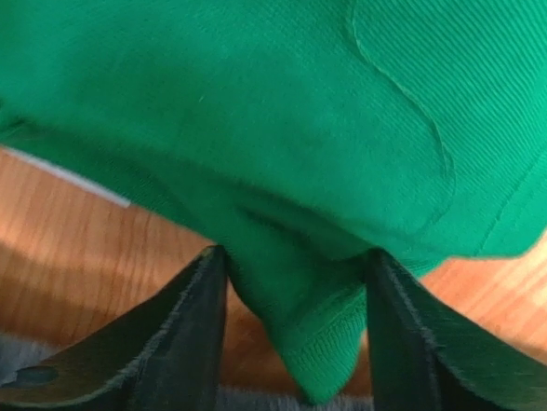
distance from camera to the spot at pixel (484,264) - 7 in
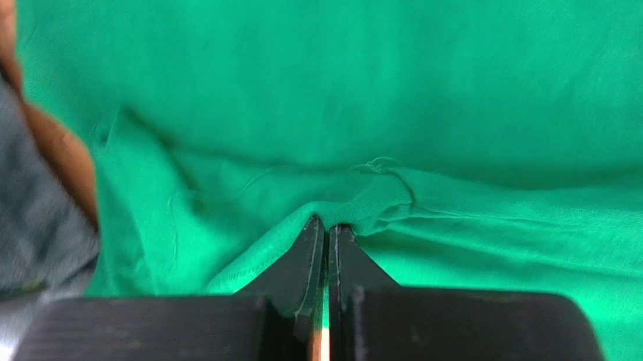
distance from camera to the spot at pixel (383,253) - 7 in
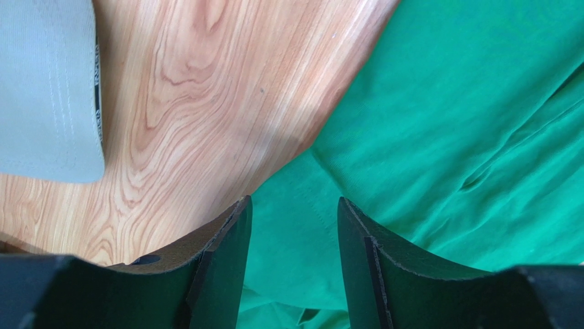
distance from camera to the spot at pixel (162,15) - 7 in
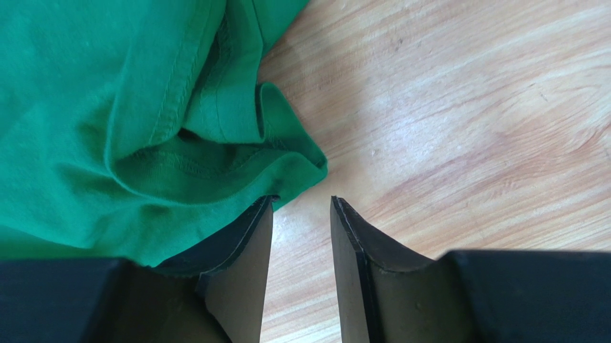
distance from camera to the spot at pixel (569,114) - 5 in
